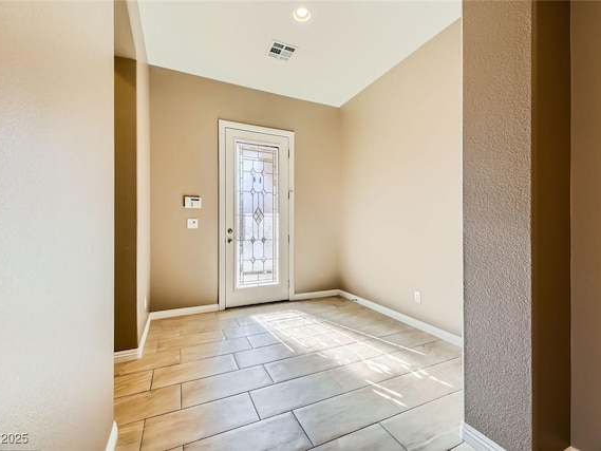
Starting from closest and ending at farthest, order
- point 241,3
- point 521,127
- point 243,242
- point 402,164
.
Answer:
point 521,127 < point 241,3 < point 402,164 < point 243,242

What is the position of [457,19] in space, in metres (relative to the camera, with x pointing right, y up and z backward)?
(1.40, 1.83, -2.32)

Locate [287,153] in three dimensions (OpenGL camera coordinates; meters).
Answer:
(-0.18, 1.03, -3.80)

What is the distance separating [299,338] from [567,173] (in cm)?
228

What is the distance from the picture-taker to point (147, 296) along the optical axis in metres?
2.89

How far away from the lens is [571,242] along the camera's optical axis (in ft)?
3.82

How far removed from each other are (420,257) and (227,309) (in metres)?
2.44

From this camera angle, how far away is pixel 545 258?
111cm

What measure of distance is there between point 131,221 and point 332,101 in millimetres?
3182

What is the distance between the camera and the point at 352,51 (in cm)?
280

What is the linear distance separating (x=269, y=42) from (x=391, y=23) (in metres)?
1.17

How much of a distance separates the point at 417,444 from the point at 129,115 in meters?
2.95

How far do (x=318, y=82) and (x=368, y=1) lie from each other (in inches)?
52.4

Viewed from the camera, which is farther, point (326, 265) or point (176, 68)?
point (326, 265)

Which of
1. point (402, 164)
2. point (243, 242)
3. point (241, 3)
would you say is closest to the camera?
point (241, 3)

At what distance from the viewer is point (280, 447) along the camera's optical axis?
132cm

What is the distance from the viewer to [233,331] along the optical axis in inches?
109

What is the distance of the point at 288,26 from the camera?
2.44m

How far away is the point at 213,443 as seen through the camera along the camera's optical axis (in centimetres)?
135

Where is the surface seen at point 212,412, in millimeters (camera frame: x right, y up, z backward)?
(-513, -1102, -1570)

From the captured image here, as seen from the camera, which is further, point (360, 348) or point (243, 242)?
point (243, 242)

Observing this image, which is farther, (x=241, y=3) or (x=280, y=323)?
(x=280, y=323)

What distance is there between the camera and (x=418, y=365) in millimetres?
2044
